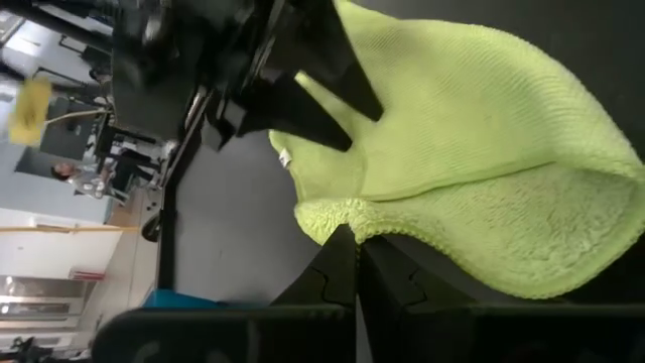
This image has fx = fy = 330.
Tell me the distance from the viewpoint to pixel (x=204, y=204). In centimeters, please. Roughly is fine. Estimated at 48 cm.
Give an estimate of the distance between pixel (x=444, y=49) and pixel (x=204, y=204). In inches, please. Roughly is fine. 16 in or so.
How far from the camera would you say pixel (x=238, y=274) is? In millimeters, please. Around 338 mm.
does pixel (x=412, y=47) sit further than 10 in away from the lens no
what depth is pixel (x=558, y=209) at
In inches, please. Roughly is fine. Roughly 5 in.
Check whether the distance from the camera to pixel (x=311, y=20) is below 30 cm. yes
